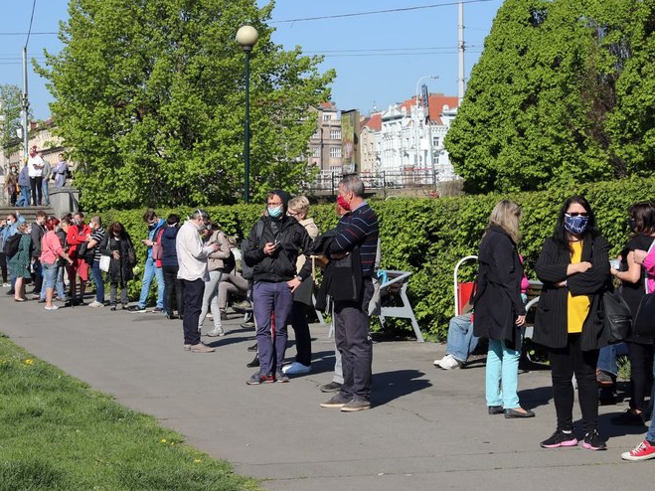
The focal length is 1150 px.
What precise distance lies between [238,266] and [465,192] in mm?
32576

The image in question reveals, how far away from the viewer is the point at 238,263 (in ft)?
62.2

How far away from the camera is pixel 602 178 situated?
40.8 m

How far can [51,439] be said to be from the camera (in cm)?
814

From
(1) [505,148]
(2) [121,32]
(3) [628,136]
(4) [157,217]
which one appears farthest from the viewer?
(1) [505,148]

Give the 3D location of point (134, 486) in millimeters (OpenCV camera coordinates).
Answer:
(-1123, 1403, 6694)

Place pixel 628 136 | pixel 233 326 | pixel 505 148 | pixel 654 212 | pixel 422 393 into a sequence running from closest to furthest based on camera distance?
pixel 654 212
pixel 422 393
pixel 233 326
pixel 628 136
pixel 505 148

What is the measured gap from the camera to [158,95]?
3307 cm

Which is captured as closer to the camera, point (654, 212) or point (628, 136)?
point (654, 212)

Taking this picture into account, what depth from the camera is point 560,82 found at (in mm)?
45250

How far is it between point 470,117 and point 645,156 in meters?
12.9

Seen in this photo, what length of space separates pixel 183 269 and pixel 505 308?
5545 mm

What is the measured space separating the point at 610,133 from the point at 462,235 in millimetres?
27387

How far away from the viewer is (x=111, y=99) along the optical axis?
32.8 metres

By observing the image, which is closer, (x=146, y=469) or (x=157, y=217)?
(x=146, y=469)

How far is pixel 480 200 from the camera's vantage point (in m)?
13.5

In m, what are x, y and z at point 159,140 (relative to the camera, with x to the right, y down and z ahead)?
(-4.84, -3.02, 33.13)

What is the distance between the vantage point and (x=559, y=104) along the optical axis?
43594 mm

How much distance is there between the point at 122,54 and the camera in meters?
32.9

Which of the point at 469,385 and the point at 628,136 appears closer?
the point at 469,385

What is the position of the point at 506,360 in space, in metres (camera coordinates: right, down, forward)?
(1.44, 0.92, 9.27)

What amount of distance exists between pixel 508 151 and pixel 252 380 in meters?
36.7

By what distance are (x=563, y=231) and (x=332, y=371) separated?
183 inches
